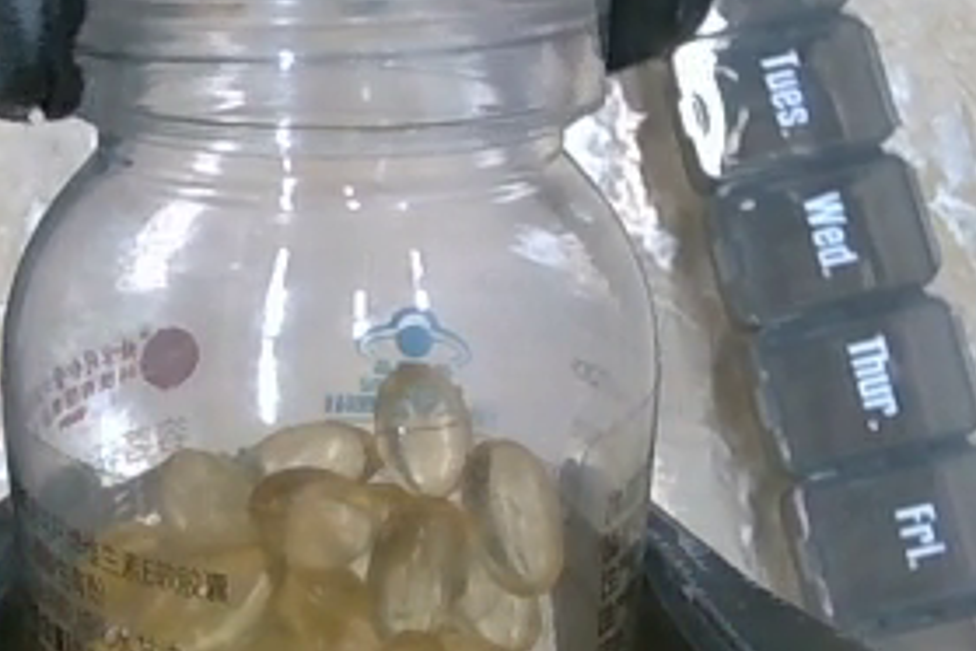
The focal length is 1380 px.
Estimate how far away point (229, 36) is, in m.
0.085
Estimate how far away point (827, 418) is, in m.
0.252
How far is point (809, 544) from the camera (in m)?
0.249
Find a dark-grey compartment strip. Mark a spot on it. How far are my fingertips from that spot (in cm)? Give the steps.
Where the fingertips would meet: pixel (333, 502), depth ≈ 14.9 cm
Dark-grey compartment strip: pixel (844, 299), depth ≈ 25.5 cm
Ahead = object depth − fingertip depth = 25.5 − 14.9 = 10.6 cm
Right of the fingertips ≈ 9.4 cm
Down from the fingertips ≈ -2.5 cm
Distance = √(ahead² + right² + down²) = √(10.6² + 9.4² + (-2.5)²) = 14.4 cm
